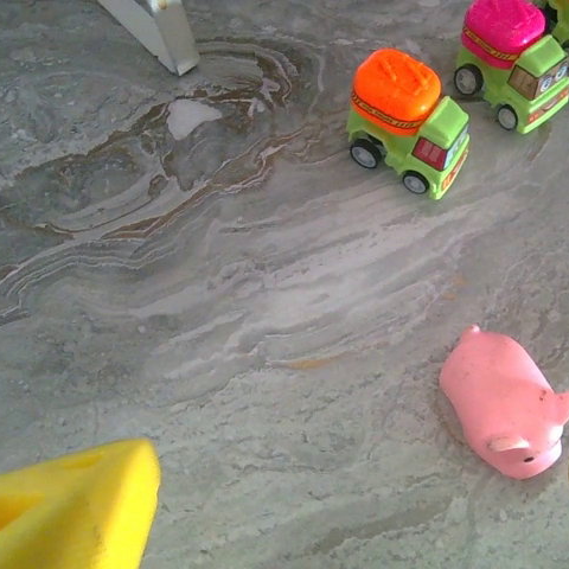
1. Moving forward 20 centimetres along where it's aimed, does the hand stay short of the orange-topped truck? Answer yes or no.
no
2. Left or right of the gripper: the pink pig seen at (512, 415)?
right
3. Give me the side offset to the orange-topped truck, measured from the fingertips. (in centimeters) Digits only. Use signs: + is right.
2
4. Up or down from the gripper's aim in the wrist cam: how far to the orange-topped truck? (in centimeters) Digits only. Positive means down.
-5
5. How far away along the pointing direction is the pink pig seen at (512, 415) from the gripper fingertips? (in centimeters) Digits only.
4
